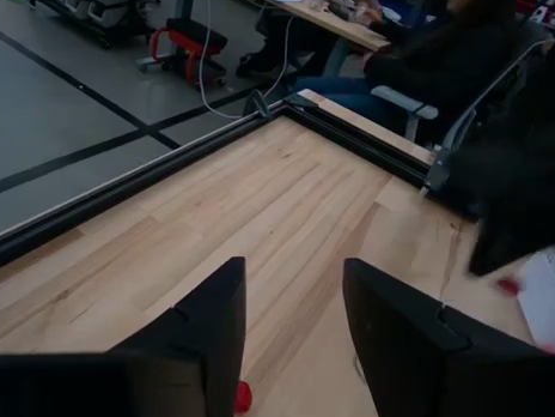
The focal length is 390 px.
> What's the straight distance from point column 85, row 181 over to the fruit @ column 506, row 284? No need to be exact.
Approx. 1.67 m.
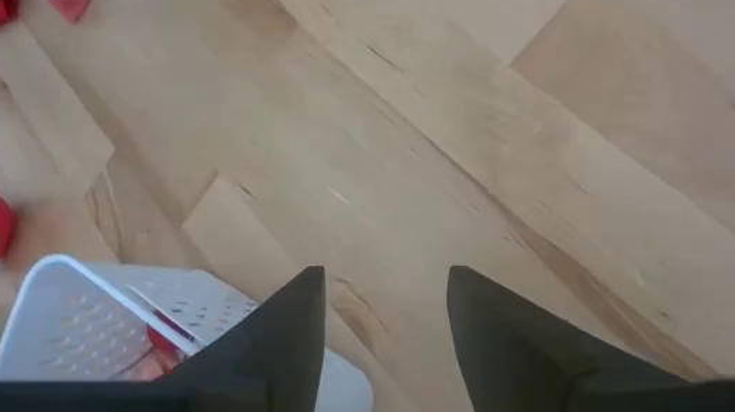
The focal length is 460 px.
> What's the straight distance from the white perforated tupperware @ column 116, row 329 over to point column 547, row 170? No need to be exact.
Approx. 0.22 m.
